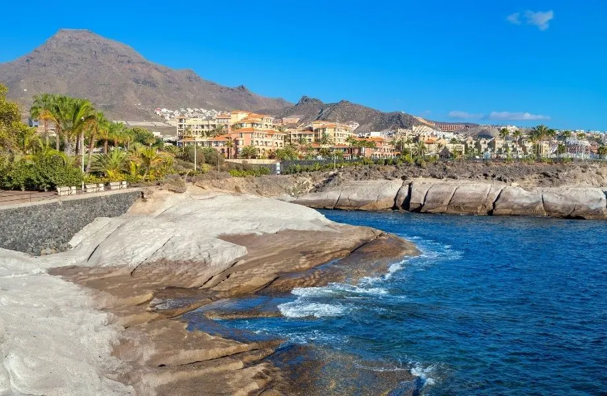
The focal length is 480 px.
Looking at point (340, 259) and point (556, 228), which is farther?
point (556, 228)

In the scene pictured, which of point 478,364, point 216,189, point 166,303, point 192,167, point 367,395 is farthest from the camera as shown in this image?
point 192,167

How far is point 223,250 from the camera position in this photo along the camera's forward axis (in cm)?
2516

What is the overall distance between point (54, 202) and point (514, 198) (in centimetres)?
4997

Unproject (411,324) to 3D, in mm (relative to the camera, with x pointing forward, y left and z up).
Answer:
(18250, -4091, -4792)

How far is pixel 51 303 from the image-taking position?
15852 mm

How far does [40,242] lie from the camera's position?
24.5 meters

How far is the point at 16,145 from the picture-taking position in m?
36.8

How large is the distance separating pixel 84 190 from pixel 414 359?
2591 centimetres

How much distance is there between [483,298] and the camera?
2225cm

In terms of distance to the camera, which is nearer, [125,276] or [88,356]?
[88,356]

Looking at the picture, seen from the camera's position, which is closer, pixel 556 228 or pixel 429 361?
pixel 429 361

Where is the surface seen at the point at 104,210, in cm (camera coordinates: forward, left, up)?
(3070, 1269, -82)

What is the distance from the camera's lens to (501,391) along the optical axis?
1341cm

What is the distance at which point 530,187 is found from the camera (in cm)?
6184

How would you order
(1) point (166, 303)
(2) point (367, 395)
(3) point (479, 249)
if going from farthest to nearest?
(3) point (479, 249)
(1) point (166, 303)
(2) point (367, 395)

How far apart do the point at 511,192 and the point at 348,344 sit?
4856cm

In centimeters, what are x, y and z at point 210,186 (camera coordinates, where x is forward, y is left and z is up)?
(4900, 944, 118)

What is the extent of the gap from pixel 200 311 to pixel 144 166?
3223 cm

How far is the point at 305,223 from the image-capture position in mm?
35219

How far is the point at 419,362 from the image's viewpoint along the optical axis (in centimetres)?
1491

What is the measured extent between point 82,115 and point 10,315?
29989 millimetres

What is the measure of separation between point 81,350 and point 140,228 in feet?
43.5
